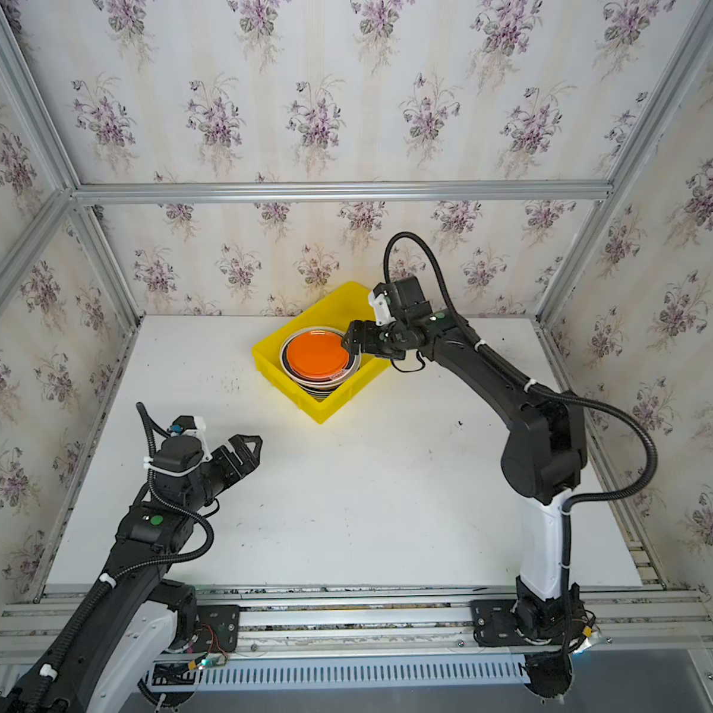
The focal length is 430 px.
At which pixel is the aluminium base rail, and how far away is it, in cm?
(300, 637), 73.8 cm
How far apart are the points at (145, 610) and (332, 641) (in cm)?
31.4
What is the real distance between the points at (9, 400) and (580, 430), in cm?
94.1
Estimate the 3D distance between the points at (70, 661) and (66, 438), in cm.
63.3
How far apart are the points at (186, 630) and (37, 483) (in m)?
0.448
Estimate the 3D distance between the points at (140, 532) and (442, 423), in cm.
69.0
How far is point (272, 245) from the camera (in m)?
1.134
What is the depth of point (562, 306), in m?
1.230
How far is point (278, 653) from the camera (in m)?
0.728
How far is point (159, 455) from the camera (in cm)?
60.2
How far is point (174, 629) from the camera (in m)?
0.629
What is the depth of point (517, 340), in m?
1.216
